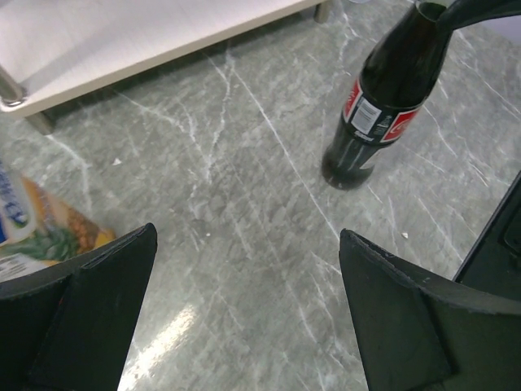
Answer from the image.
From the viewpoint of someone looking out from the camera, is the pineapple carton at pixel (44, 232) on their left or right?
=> Left
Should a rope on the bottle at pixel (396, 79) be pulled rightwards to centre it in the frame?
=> No
